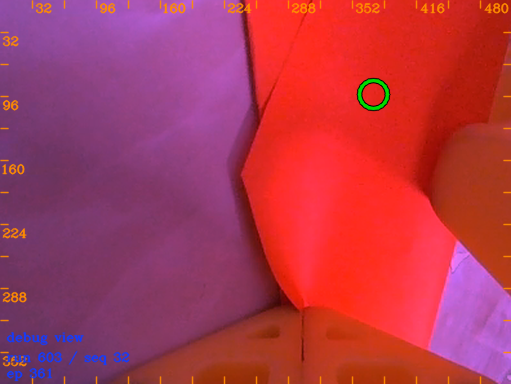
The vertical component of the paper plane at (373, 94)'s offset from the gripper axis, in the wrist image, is 4.4 centimeters up.
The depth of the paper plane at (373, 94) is 8.1 centimeters.
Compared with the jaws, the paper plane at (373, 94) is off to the right.
